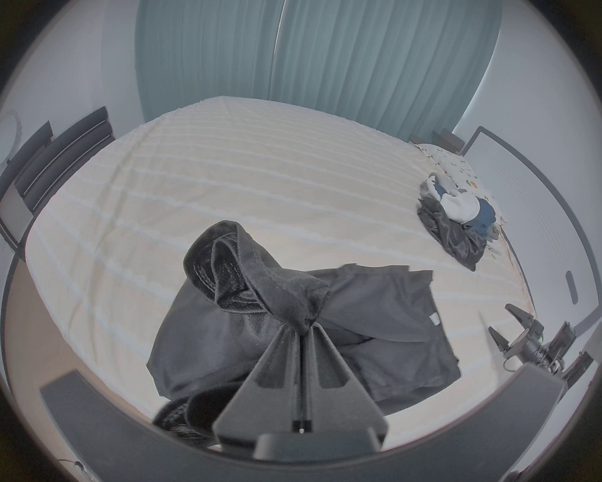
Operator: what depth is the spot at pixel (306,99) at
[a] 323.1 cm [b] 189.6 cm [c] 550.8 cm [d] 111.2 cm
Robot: d
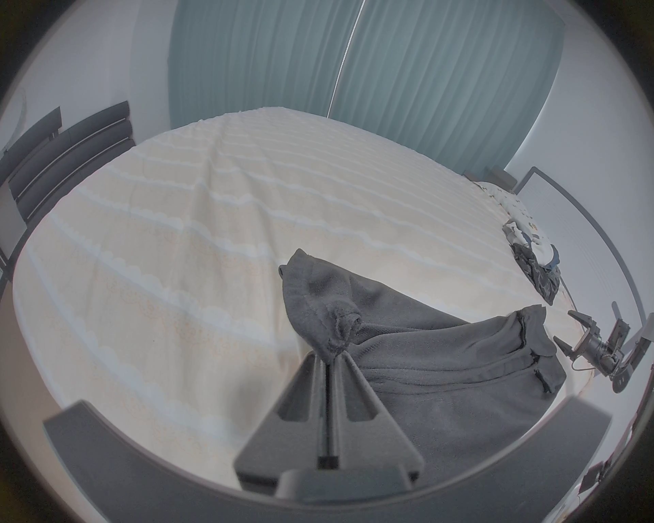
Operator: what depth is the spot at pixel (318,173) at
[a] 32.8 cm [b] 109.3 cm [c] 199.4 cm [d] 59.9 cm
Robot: a
